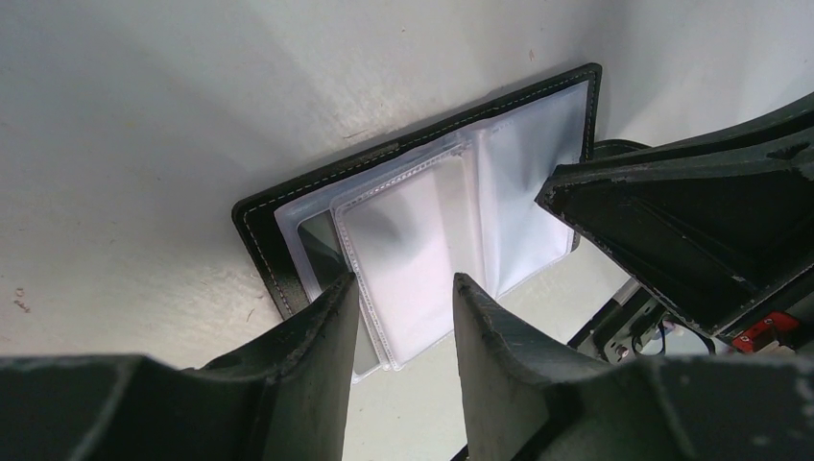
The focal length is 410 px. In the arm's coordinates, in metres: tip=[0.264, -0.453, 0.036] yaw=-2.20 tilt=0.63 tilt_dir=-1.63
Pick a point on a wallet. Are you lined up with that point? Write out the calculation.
Wallet: at (417, 211)
Going straight down, the gripper lands at: (381, 256)
Offset right in the image ≈ 0.016 m
Offset up in the image ≈ 0.015 m
Image right, in the arm's axes = (cos(yaw), sin(yaw)) = (cos(-2.20), sin(-2.20)) = (-0.589, -0.808)
Image up, in the arm's axes = (-sin(yaw), cos(yaw)) = (0.808, -0.589)
Move = offset right · image right + offset up · image up = 0.016 · (-0.589, -0.808) + 0.015 · (0.808, -0.589) = (0.003, -0.022) m
Goal = tip + move = (0.264, -0.453) + (0.003, -0.022) = (0.267, -0.475) m
Distance to move = √(0.003² + (-0.022)²) = 0.022 m
Lined up (within 0.02 m)? 0.022 ≥ 0.02, so no
